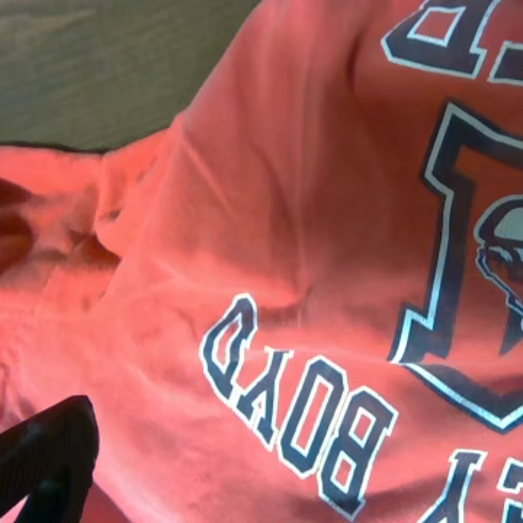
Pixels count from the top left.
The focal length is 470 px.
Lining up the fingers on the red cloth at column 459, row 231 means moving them 47mm to the right and 11mm up.
